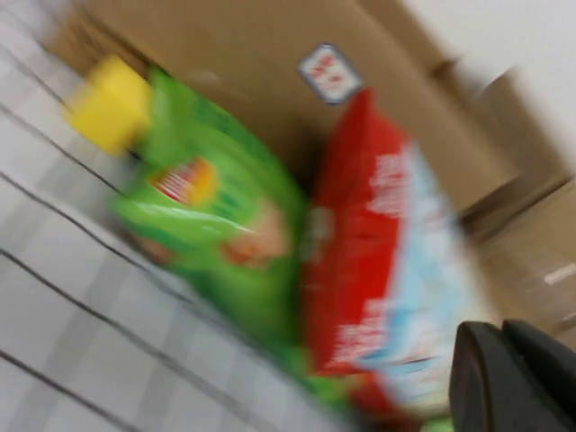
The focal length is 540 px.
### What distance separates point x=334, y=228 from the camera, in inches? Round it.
11 inches

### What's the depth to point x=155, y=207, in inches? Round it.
10 inches

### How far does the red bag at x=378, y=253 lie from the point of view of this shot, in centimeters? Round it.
26 centimeters

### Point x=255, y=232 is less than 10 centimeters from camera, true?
No

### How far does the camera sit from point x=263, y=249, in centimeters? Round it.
28 centimeters

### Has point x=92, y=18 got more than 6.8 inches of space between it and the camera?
Yes

